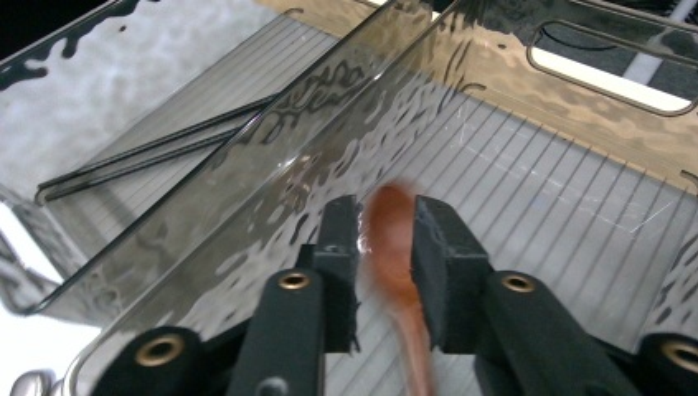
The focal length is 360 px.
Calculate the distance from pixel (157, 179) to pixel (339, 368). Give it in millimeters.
170 mm

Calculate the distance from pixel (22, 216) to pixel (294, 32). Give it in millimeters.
228 mm

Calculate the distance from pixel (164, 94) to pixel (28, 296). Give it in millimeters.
187 mm

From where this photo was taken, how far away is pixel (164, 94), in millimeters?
277 mm

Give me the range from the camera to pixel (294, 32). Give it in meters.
0.301 m

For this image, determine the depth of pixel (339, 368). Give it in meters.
0.169 m

